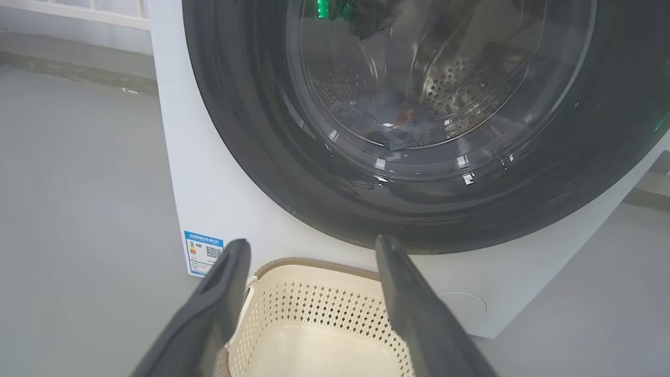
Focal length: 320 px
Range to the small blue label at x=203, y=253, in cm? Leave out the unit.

49.8

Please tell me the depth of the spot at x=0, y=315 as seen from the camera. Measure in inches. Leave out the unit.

16.6

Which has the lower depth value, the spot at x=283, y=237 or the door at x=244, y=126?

door at x=244, y=126

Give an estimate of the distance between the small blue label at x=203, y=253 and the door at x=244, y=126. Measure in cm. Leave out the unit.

26.0

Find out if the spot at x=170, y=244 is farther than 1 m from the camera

Nope

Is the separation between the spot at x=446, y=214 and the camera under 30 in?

Yep

